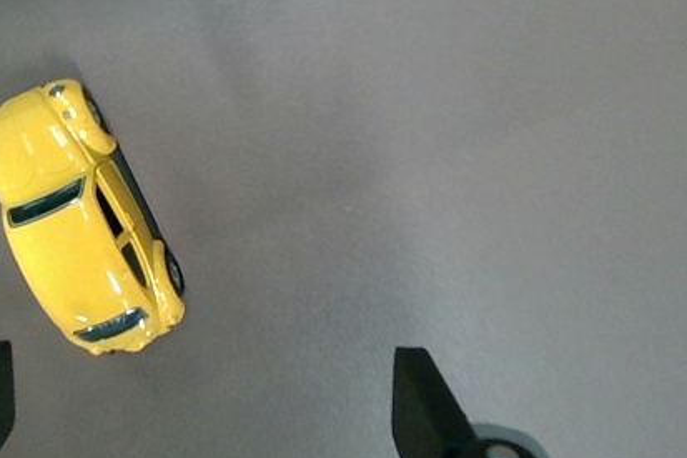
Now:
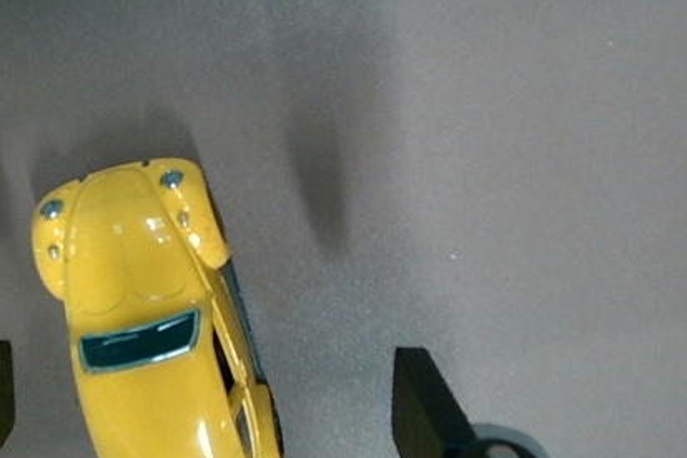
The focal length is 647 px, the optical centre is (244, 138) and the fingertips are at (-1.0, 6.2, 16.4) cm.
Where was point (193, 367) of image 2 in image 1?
[82, 213]
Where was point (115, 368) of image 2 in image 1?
[29, 221]
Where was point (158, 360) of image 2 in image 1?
[57, 210]
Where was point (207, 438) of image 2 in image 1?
[101, 264]
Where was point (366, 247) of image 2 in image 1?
[219, 129]
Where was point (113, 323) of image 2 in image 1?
[28, 195]
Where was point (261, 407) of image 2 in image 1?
[154, 252]
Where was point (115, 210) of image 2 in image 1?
[20, 117]
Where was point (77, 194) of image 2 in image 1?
out of view
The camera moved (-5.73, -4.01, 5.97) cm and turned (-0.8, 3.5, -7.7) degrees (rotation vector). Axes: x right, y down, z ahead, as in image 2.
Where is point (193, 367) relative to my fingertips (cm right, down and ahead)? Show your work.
Match in image 1: (82, 213)
Lens distortion: small
With the camera's turn undone = (82, 213) rotated by (0.8, -3.5, 7.7) degrees = (31, 180)
Disparity in y = 180 - 367 = -187 px
Pixels from centre = 180 - 138 = 42 px
Depth = (focal length · move down - pixels from centre · move ahead) / disparity = (647 · (-4.01) - 42 · 5.97) / (-187) = (-2594.47 - 250.74) / (-187) = -2845.21 / (-187) = 15.2 cm
Right of the camera = (x - centre x) · depth / focal length = (193 - 244) · 15.2 / 647 = -1.2 cm
Down from the camera = (y - centre y) · depth / focal length = (367 - 138) · 15.2 / 647 = 5.4 cm
From the fingertips = (right, down, depth) - fingertips = (-1.2, 5.4, 15.2) - (-1.0, 6.2, 16.4) = (-0.2, -0.8, -1.2) cm
If I closed now, would that point be between the fingertips? yes
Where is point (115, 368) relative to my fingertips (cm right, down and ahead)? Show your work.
Match in image 1: (29, 221)
Lens distortion: small
With the camera's turn undone = (29, 221) rotated by (0.8, -3.5, 7.7) degrees = (-24, 181)
Disparity in y = 181 - 368 = -187 px
Pixels from centre = 181 - 138 = 43 px
Depth = (focal length · move down - pixels from centre · move ahead) / disparity = (647 · (-4.01) - 43 · 5.97) / (-187) = (-2594.47 - 256.71) / (-187) = -2851.18 / (-187) = 15.2 cm
Right of the camera = (x - centre x) · depth / focal length = (115 - 244) · 15.2 / 647 = -3.0 cm
Down from the camera = (y - centre y) · depth / focal length = (368 - 138) · 15.2 / 647 = 5.4 cm
From the fingertips = (right, down, depth) - fingertips = (-3.0, 5.4, 15.2) - (-1.0, 6.2, 16.4) = (-2.0, -0.8, -1.2) cm
If I closed now, would that point be between the fingertips? maybe
